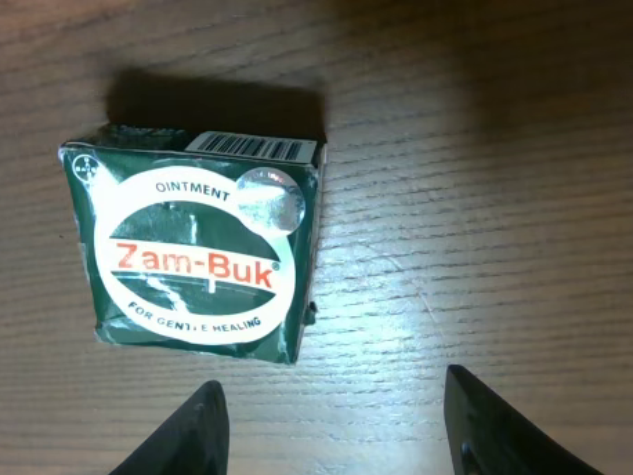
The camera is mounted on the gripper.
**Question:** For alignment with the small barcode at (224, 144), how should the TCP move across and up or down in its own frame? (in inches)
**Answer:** 0.9 inches to the left, 1.9 inches up

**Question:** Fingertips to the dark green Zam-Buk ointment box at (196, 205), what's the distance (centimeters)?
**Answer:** about 5.1 centimeters

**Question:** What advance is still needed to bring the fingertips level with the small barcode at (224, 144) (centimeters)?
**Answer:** about 3.3 centimeters

